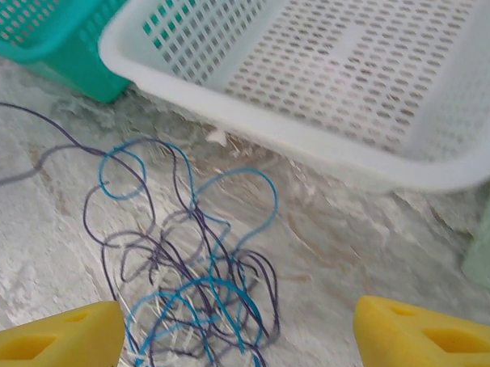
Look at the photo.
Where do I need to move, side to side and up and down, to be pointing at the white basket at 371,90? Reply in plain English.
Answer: 0.120 m to the right and 0.037 m up, then it's aligned.
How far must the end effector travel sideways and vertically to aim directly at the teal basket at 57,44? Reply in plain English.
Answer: 0.139 m to the left and 0.074 m up to line up with the teal basket at 57,44.
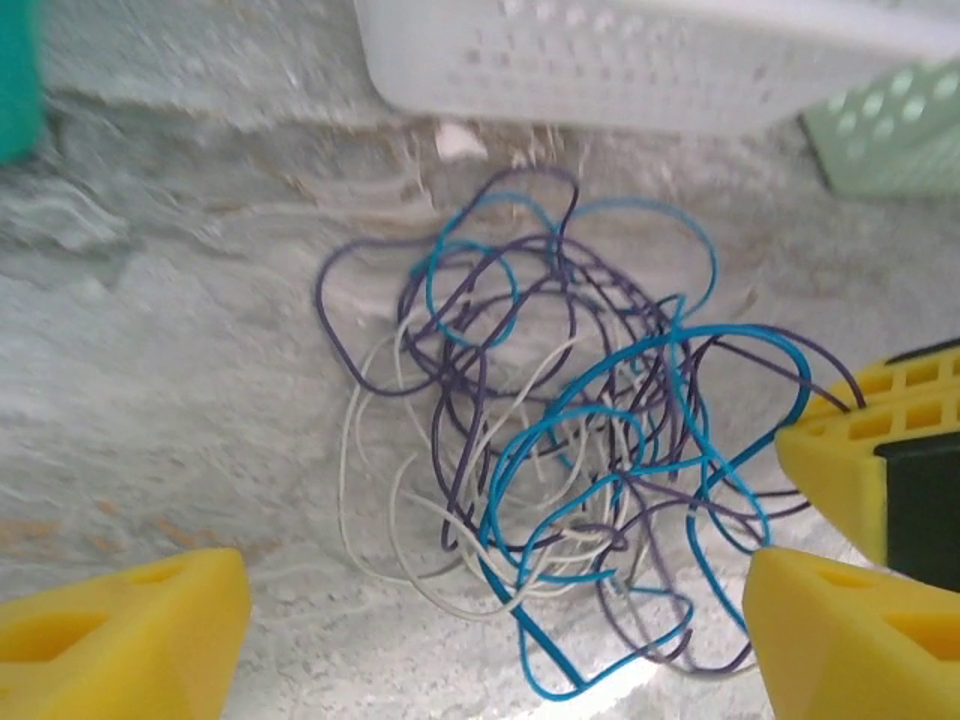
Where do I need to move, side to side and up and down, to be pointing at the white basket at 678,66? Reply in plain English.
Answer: 0.064 m to the right and 0.077 m up, then it's aligned.
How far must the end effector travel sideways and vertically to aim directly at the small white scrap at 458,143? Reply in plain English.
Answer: 0.015 m to the left and 0.049 m up to line up with the small white scrap at 458,143.
